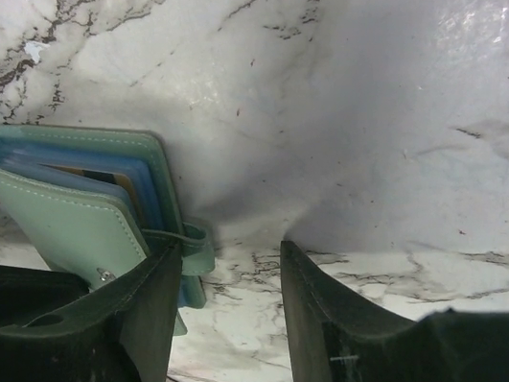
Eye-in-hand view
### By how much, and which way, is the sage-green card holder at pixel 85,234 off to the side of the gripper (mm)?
Left: 54 millimeters

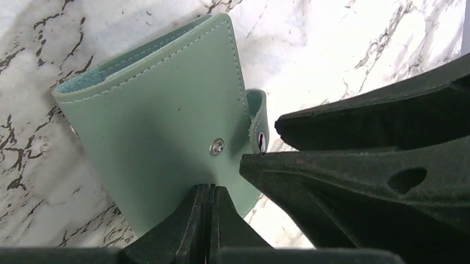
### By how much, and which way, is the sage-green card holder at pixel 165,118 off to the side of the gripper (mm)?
Left: 15 millimeters

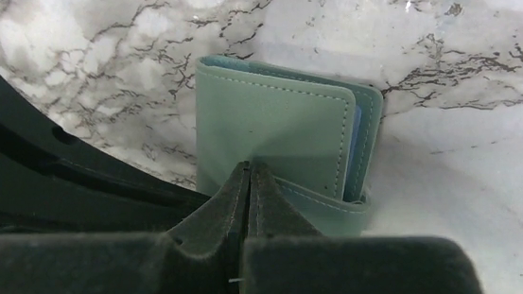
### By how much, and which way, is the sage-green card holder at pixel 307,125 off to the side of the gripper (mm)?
Right: 20 millimeters

